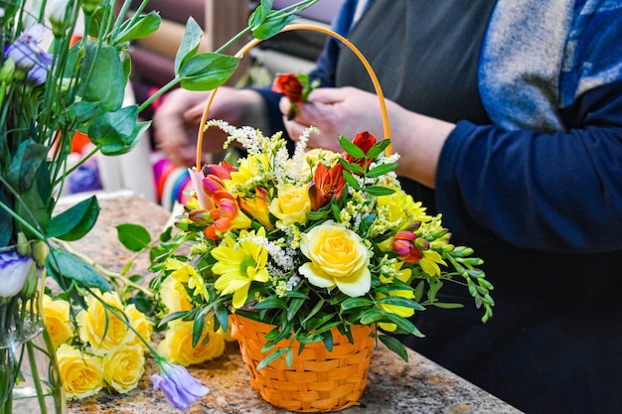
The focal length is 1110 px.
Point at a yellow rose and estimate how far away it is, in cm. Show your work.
Location: (336, 259)
Edges: (308, 232), (368, 291)
Span in pixels = √((368 - 308)² + (291 - 232)²) = 84 px
Real span ≈ 8.3 cm
Distance from the camera = focal length · real span / span in pixels = 1110 · 8.3 / 84 = 109.7 cm
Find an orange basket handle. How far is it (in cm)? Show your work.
Location: (312, 29)
Edges: (209, 98), (370, 67)
Span in pixels = √((370 - 209)² + (98 - 67)²) = 164 px
Real span ≈ 17.5 cm
Distance from the camera = focal length · real span / span in pixels = 1110 · 17.5 / 164 = 118.4 cm
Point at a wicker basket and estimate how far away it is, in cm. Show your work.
Location: (307, 368)
Edges: (241, 356), (367, 378)
Span in pixels = √((367 - 241)² + (378 - 356)²) = 128 px
Real span ≈ 13.6 cm
Distance from the camera = focal length · real span / span in pixels = 1110 · 13.6 / 128 = 117.9 cm
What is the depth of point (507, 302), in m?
1.551
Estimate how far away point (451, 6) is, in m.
1.558
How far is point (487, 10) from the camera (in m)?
1.493
